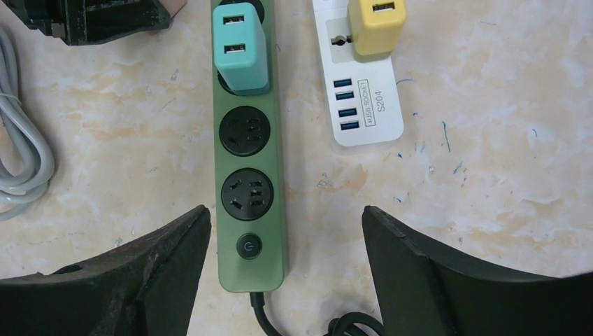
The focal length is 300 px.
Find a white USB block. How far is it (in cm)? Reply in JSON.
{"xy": [361, 90], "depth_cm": 21.1}
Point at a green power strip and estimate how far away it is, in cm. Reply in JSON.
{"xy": [247, 139], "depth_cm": 21.2}
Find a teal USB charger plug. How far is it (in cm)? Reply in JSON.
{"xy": [240, 52], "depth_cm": 17.2}
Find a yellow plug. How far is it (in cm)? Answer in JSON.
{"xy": [377, 15], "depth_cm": 17.0}
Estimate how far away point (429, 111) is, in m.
0.237
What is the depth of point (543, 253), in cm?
21.8
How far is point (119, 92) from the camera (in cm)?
25.8
